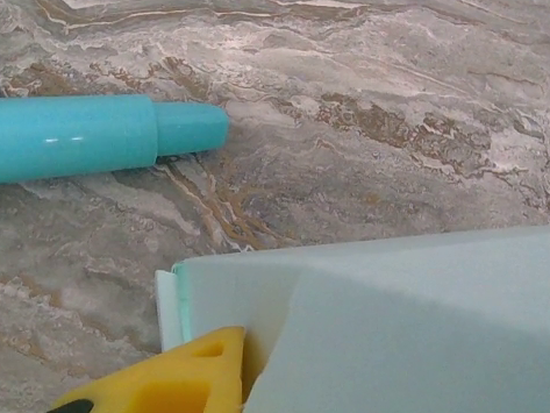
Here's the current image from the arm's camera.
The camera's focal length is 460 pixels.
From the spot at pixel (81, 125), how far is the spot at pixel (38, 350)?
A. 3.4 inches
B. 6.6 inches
A.
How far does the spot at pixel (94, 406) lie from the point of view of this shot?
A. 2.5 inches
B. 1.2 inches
A.
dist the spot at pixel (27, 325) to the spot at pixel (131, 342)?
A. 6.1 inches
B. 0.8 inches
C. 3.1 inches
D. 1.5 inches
D.
